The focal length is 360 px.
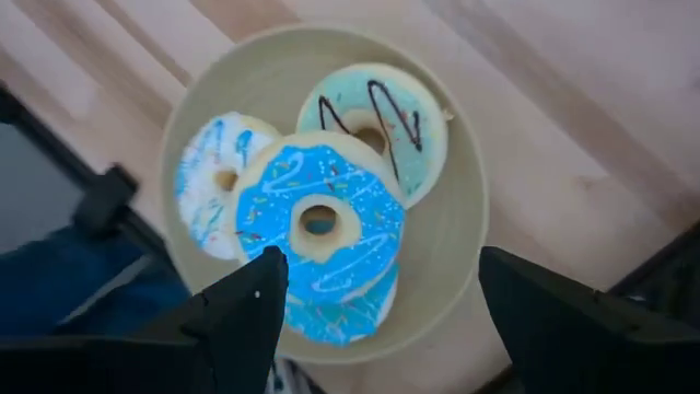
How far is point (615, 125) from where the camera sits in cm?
18.9

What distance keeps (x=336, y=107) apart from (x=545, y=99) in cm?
11.5

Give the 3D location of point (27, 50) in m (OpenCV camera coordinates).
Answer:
(-0.234, -0.107, 0.254)

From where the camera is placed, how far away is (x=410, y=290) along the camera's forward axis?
21.6 cm

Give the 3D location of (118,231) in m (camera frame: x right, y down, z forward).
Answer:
(-0.176, 0.024, 0.266)

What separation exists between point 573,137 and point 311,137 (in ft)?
0.477

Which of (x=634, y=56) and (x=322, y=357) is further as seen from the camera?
(x=322, y=357)

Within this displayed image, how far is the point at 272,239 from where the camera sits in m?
0.158

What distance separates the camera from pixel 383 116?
0.179 metres

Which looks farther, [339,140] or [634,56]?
[634,56]

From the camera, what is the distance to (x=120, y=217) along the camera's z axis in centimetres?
26.1

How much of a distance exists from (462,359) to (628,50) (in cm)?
19.7

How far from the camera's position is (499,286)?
94 millimetres

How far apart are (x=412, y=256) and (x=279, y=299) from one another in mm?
135

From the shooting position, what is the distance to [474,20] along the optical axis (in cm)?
19.3

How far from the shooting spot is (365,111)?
0.180 m

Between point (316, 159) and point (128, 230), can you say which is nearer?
point (316, 159)

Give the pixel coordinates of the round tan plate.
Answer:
[454, 236]
